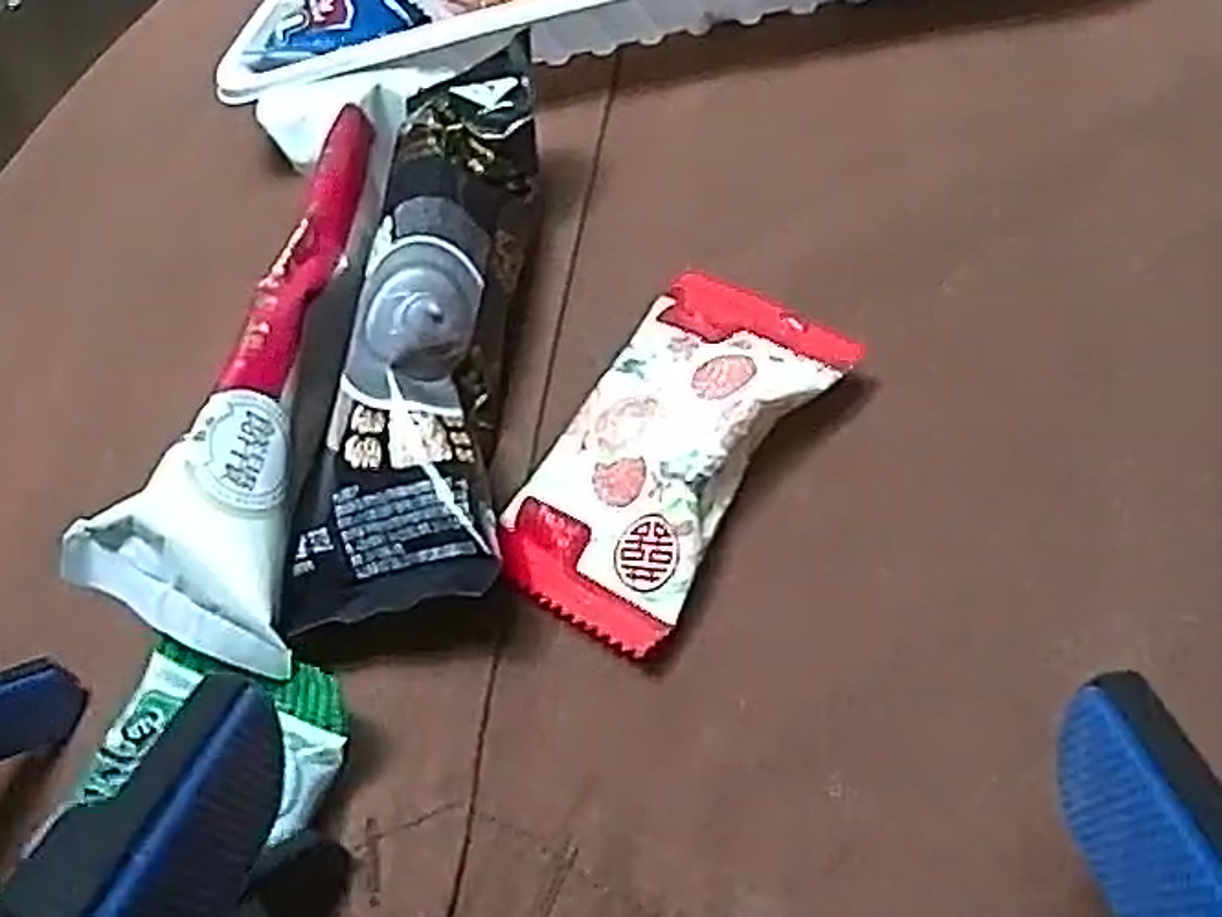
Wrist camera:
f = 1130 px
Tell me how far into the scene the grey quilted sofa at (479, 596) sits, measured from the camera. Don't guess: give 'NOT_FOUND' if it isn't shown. NOT_FOUND
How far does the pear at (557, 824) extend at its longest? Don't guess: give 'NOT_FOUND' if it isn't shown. NOT_FOUND
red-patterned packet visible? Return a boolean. True
